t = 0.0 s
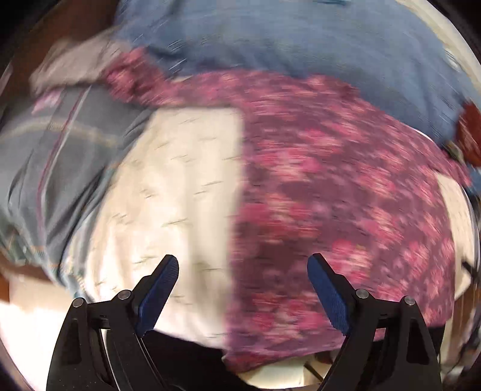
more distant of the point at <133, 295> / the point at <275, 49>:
the point at <275, 49>
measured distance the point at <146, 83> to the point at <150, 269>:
33.3 cm
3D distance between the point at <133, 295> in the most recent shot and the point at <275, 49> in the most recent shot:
54.7 cm
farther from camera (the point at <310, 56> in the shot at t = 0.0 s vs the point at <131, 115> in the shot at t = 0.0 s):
the point at <310, 56> in the shot at t = 0.0 s
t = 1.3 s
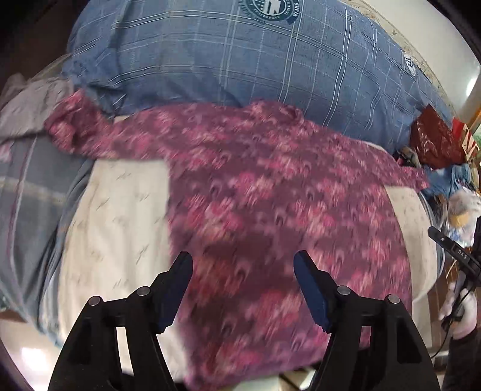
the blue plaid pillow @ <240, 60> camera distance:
39.5 cm
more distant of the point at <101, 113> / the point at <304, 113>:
the point at <304, 113>
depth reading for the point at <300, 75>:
44.3 cm
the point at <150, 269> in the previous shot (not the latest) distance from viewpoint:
17.9 cm
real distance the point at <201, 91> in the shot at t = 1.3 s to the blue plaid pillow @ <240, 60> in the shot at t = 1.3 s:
14.0 cm
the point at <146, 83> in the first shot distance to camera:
27.3 cm
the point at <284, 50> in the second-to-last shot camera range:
35.7 cm
